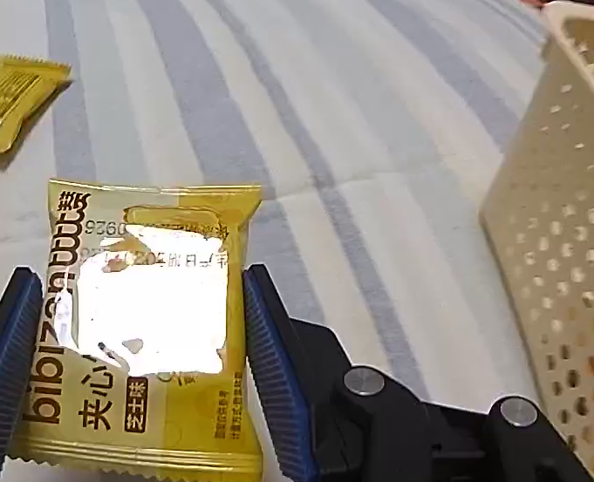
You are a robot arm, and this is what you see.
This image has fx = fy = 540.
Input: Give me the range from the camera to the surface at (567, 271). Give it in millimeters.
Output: Close to 191 mm.
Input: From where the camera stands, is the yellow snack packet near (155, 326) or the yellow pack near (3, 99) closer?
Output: The yellow snack packet is nearer the lens.
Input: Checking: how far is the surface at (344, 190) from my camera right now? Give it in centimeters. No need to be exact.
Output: About 25 cm.
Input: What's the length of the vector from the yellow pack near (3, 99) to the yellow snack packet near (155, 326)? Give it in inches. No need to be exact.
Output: About 7 in apart.
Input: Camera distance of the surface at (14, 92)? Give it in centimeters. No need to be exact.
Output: 23 cm.
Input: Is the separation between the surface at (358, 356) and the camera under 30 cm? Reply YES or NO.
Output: YES.
